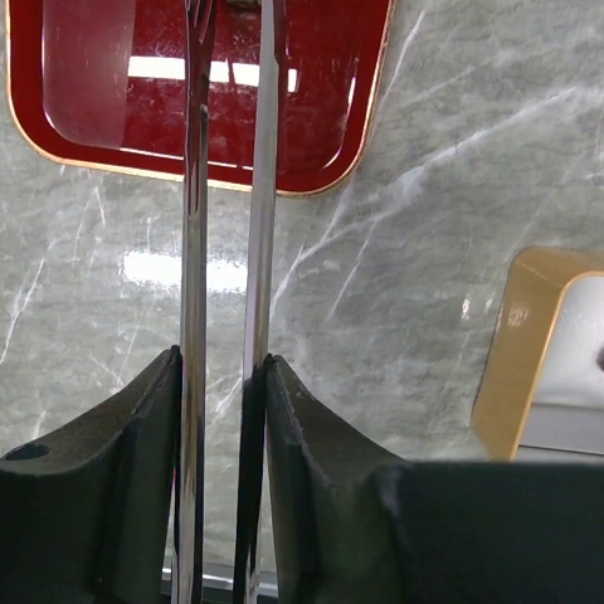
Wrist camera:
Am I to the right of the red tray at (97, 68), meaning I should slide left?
yep
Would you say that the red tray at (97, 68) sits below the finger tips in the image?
nope
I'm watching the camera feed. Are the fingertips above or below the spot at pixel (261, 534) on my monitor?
above
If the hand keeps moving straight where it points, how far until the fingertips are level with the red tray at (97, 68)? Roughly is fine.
16 cm
